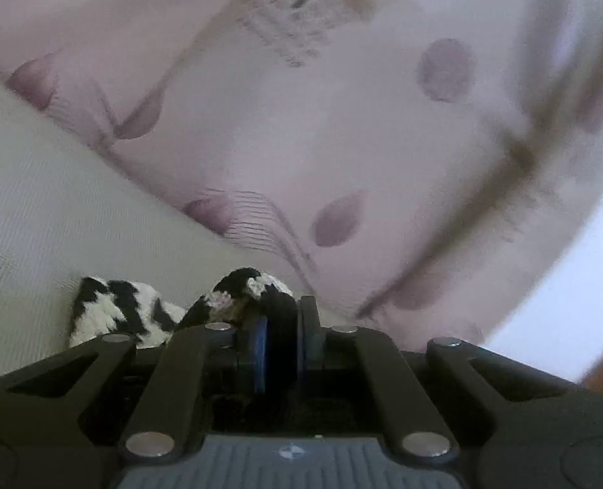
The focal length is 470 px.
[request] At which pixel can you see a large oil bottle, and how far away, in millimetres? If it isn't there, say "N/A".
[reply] N/A
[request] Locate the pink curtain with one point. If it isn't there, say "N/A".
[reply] x=296, y=28
